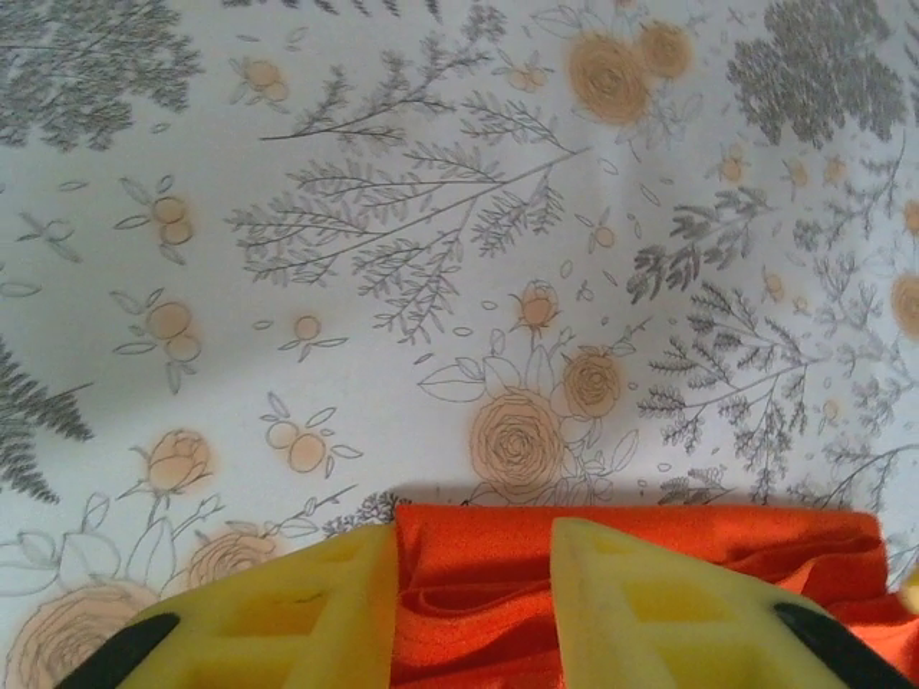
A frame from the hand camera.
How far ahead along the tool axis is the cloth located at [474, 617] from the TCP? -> Roughly 46 millimetres.
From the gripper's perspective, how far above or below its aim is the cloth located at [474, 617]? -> Down by 75 millimetres.
